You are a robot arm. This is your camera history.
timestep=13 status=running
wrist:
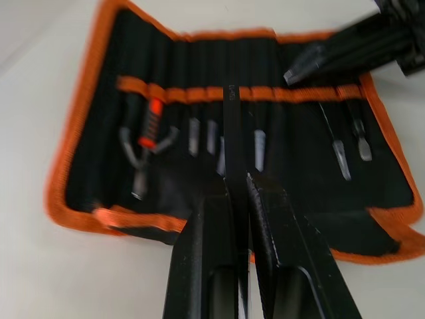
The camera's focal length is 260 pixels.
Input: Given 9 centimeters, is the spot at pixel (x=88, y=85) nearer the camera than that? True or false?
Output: false
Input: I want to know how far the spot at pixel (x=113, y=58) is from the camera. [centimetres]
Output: roughly 18.6 centimeters
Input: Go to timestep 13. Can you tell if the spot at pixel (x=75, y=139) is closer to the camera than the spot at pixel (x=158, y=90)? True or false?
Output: true
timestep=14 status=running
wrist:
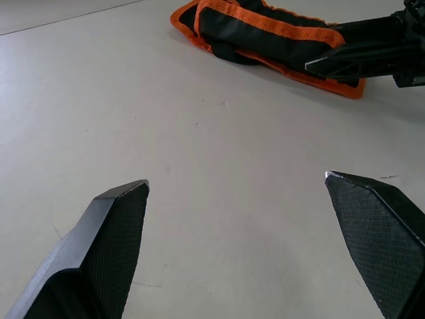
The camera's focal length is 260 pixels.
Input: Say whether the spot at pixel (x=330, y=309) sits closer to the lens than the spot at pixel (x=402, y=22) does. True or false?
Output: true
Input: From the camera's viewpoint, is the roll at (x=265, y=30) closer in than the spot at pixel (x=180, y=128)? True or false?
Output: false
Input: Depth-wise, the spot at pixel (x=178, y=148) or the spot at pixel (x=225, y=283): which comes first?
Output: the spot at pixel (x=225, y=283)
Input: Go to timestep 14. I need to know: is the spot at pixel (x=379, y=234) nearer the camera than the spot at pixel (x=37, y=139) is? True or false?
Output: true
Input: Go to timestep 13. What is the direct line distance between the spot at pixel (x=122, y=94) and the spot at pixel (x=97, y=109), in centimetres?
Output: roughly 2.0 centimeters
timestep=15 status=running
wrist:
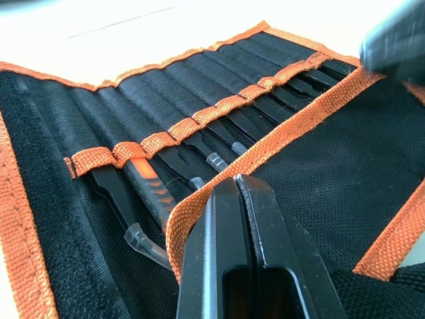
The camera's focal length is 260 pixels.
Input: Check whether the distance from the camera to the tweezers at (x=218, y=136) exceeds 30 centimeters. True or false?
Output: false
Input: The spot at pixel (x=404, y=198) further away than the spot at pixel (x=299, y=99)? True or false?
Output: false
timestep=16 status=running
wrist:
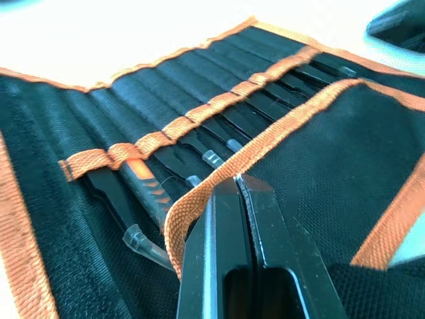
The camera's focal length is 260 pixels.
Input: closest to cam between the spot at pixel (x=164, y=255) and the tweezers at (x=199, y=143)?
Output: the spot at pixel (x=164, y=255)
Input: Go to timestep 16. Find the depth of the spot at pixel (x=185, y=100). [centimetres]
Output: roughly 15.1 centimeters
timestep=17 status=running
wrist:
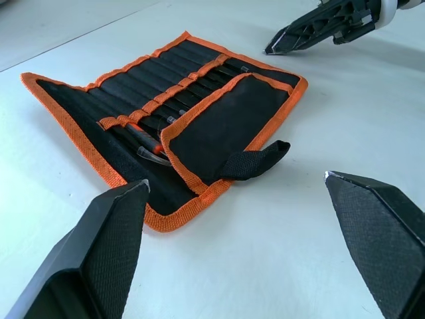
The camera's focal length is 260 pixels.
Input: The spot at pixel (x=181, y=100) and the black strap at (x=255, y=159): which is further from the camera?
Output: the spot at pixel (x=181, y=100)
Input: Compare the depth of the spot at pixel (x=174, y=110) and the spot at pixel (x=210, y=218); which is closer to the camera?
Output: the spot at pixel (x=210, y=218)
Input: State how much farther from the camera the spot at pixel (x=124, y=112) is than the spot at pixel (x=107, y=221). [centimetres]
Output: roughly 16.1 centimeters
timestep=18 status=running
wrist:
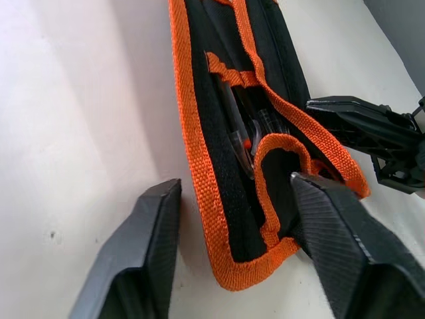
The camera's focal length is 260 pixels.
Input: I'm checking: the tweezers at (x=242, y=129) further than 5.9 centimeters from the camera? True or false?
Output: true
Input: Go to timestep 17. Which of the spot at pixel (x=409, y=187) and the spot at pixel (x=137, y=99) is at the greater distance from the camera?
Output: the spot at pixel (x=137, y=99)
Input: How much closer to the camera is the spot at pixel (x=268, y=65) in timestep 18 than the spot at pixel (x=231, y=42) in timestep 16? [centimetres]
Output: 4.3 centimeters
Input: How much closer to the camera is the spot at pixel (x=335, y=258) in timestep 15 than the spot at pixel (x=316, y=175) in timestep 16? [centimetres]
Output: 2.2 centimeters
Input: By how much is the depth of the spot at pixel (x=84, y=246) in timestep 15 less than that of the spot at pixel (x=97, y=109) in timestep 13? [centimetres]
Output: 8.5 centimeters
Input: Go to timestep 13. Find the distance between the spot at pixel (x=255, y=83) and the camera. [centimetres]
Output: roughly 18.7 centimeters
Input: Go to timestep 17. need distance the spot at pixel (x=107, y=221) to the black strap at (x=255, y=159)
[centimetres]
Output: roughly 13.8 centimeters
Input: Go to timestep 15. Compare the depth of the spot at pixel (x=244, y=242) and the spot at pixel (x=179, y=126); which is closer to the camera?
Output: the spot at pixel (x=244, y=242)
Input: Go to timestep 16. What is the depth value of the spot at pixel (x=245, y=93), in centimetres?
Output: roughly 15.5 centimeters
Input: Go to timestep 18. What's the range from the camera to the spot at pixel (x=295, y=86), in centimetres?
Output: roughly 17.4 centimeters
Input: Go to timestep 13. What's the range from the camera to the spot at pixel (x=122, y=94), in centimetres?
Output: roughly 18.0 centimeters
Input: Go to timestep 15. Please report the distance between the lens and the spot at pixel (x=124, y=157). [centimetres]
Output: roughly 11.4 centimeters
